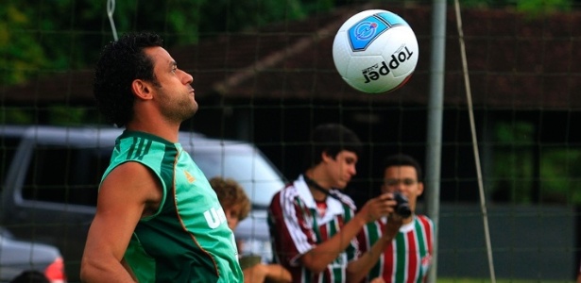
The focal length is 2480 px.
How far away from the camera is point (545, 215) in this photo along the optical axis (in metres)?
17.5

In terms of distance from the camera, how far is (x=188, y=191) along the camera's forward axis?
895cm

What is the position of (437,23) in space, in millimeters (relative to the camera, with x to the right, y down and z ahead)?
(853, -686, 14328)

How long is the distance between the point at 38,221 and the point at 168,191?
1276cm

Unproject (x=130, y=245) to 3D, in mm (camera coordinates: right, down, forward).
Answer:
(-578, 378, 8961)

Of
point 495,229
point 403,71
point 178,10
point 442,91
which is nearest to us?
point 403,71

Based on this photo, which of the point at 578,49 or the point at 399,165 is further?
the point at 578,49

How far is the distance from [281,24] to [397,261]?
66.0 ft

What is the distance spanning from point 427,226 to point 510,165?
141 ft

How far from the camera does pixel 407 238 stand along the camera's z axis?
46.0ft

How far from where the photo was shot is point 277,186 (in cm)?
2128

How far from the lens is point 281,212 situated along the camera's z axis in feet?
45.0

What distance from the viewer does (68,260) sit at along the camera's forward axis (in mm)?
20578

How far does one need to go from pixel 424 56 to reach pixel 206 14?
30.9 ft

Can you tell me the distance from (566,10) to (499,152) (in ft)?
58.1

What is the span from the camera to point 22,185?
22.1 meters

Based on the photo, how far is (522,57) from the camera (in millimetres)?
37406

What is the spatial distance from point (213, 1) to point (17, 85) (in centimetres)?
338

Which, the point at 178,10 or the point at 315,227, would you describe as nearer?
the point at 315,227

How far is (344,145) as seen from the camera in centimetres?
1418

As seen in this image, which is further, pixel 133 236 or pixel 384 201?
pixel 384 201

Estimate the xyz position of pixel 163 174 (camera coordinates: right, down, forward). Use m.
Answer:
(-0.45, 0.12, 8.82)

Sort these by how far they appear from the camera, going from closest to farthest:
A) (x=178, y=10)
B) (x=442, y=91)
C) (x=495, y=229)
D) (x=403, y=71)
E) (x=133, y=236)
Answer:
(x=133, y=236) < (x=403, y=71) < (x=442, y=91) < (x=495, y=229) < (x=178, y=10)
